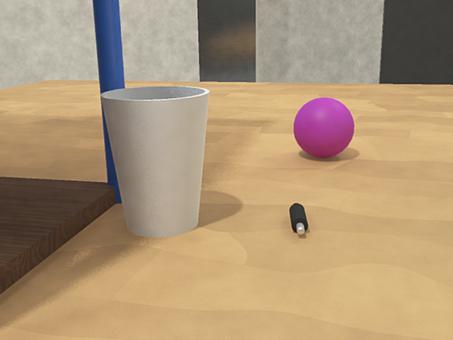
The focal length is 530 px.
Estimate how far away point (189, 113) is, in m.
0.36
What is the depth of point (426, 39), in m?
2.27
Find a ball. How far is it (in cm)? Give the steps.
Pixel: (323, 127)
Endpoints: (293, 127), (354, 127)
Size in the image = 354 − 293 = 61 px
Real size ≈ 6.5 cm
Depth = focal length × real size ÷ size in the image = 530 × 6.5 ÷ 61 = 56.5 cm
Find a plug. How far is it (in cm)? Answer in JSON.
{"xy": [298, 218], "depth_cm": 38.1}
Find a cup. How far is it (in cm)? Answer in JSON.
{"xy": [158, 155], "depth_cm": 35.8}
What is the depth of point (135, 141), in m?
0.35
